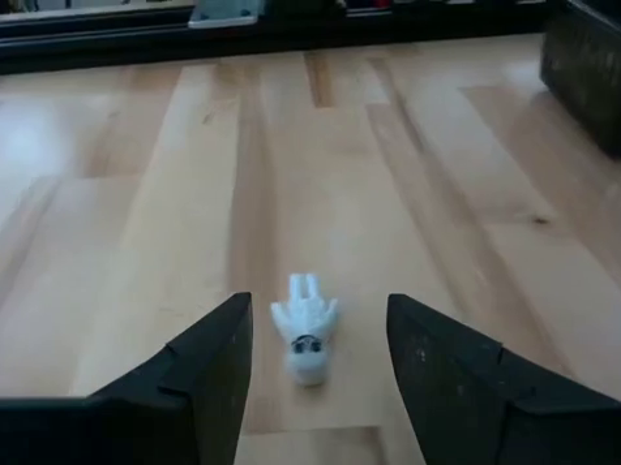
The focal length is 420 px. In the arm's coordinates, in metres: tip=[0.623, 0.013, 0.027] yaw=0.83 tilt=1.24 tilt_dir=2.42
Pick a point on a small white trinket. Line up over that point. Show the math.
Small white trinket: at (305, 331)
Going straight down, the gripper lands at: (322, 341)
Offset right in the image ≈ -0.004 m
Offset up in the image ≈ 0.003 m
Image right, in the arm's axes = (cos(yaw), sin(yaw)) = (cos(0.83), sin(0.83)) = (0.675, 0.738)
Image up, in the arm's axes = (-sin(yaw), cos(yaw)) = (-0.738, 0.675)
Move = offset right × image right + offset up × image up = -0.004 × (0.675, 0.738) + 0.003 × (-0.738, 0.675) = (-0.005, -0.001) m
New position = tip + move = (0.623, 0.013) + (-0.005, -0.001) = (0.618, 0.012) m
Distance to move = √((-0.005)² + (-0.001)²) = 0.005 m
Already lined up (within 0.02 m)? 0.005 < 0.02, so yes
